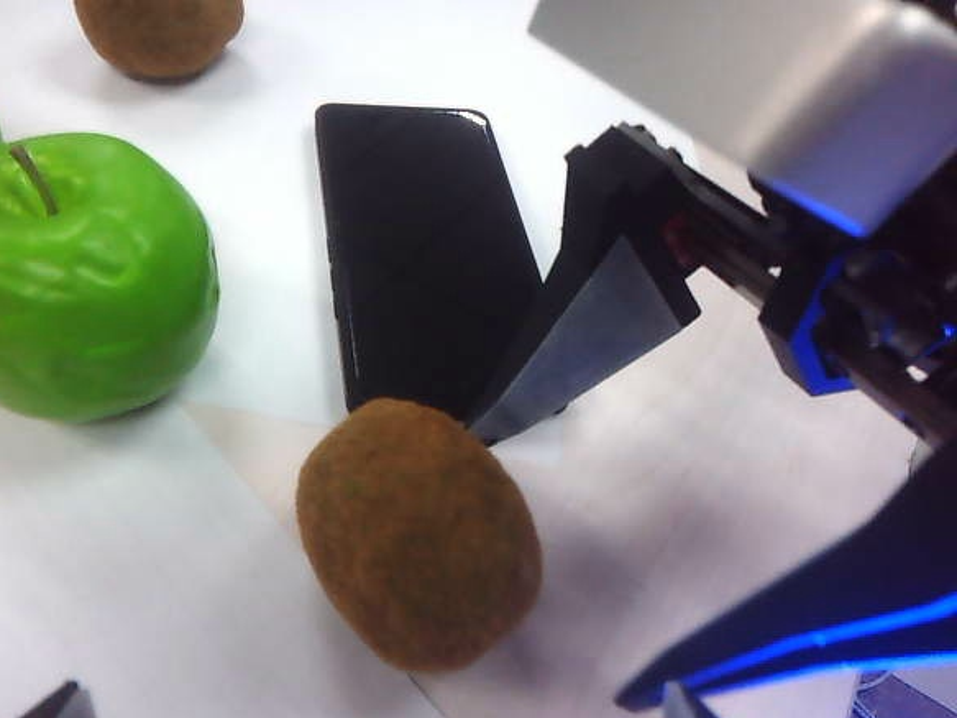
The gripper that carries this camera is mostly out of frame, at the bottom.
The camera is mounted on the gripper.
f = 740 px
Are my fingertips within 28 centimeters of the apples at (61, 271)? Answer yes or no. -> yes
